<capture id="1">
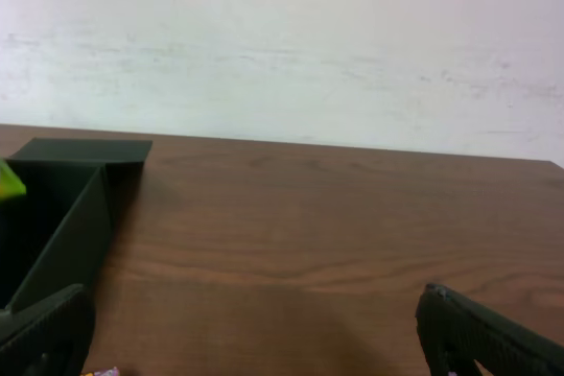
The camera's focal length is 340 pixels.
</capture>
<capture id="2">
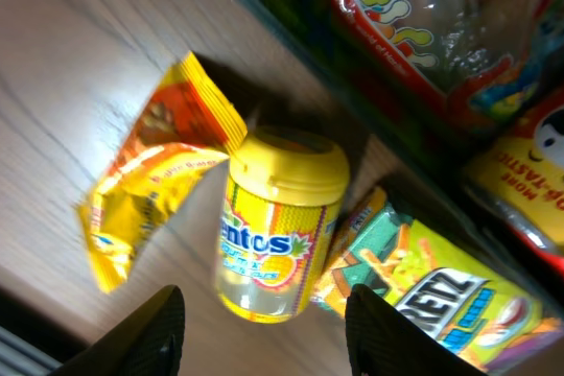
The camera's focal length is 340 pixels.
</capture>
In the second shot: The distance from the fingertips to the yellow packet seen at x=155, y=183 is 10 cm.
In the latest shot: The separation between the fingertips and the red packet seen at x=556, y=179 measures 13 cm.
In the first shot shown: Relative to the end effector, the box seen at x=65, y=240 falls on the left.
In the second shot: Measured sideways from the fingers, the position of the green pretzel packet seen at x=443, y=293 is 10 cm to the right.
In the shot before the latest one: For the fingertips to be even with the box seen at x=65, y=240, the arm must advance 14 cm.
